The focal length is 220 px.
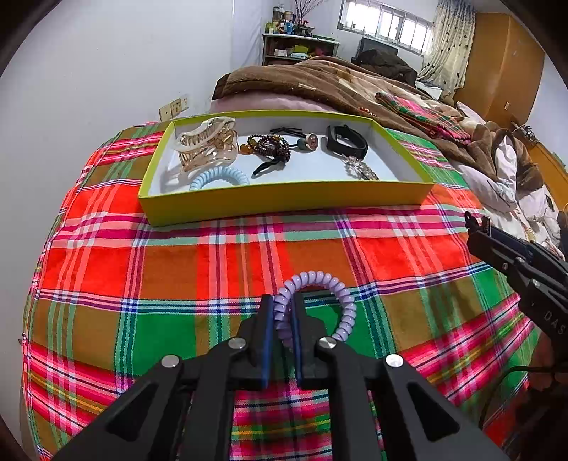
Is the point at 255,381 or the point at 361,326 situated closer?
the point at 255,381

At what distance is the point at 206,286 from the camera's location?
13.6 centimetres

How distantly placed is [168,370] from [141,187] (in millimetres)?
137

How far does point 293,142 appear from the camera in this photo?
24.9 cm

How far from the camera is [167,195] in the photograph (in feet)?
0.45

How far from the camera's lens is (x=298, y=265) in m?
0.15

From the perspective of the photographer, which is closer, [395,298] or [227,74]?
[395,298]

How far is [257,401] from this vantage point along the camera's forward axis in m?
0.10

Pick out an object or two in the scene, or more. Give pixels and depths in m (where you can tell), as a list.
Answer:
- dark beaded bracelet (272, 145)
- lilac spiral hair tie (321, 301)
- plaid cloth (178, 270): 0.139 m
- shallow yellow-green tray (284, 202): 0.169 m
- sparkly clip (360, 170): 0.223 m
- pale blue coil tie (218, 174)

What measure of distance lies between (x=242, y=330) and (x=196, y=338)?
0.05 m

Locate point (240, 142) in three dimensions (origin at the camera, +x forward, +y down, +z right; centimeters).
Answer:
(24.2, -12.4, -4.8)

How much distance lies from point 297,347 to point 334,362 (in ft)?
0.06

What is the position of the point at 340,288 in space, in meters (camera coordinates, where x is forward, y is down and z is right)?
(0.133, 0.028, 0.038)

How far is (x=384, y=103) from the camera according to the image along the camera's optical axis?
1.910ft

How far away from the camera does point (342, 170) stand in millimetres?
222

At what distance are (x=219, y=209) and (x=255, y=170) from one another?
72mm

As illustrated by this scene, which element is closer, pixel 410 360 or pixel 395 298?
pixel 410 360

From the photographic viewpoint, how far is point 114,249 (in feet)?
0.45
